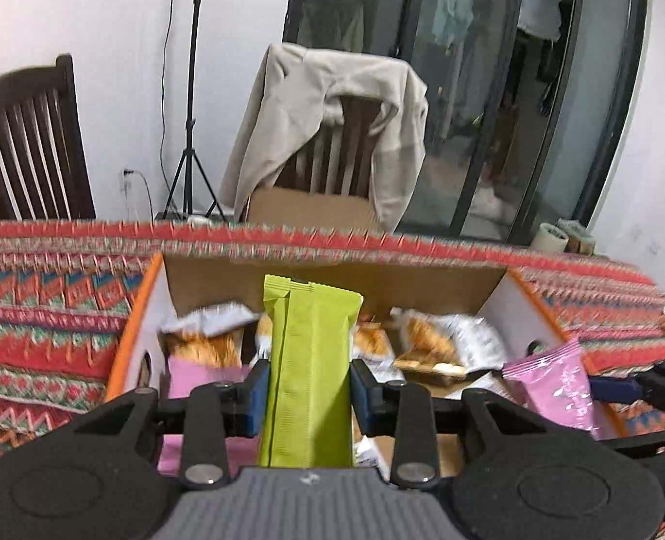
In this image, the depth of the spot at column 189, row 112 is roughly 1.33 meters.
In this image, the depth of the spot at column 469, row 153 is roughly 2.04 meters.
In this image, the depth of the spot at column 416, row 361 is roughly 0.28 meters.
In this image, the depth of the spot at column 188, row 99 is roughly 1.30 meters.
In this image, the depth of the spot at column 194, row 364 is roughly 0.22 meters.
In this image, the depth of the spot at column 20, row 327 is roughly 0.24 meters.
